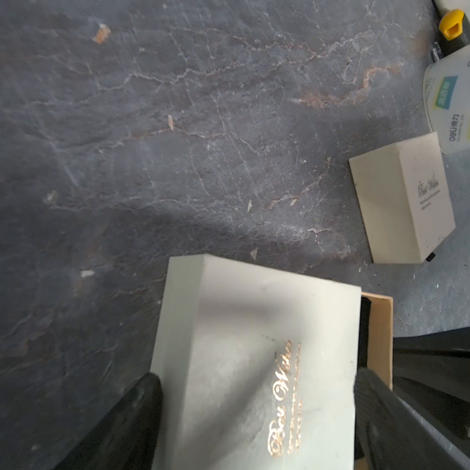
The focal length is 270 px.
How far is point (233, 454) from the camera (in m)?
0.091
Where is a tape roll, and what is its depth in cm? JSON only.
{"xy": [462, 86], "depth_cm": 27.7}
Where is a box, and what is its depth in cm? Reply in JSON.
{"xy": [400, 181], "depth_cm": 18.1}
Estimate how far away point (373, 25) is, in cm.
24.6
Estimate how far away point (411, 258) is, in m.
0.190
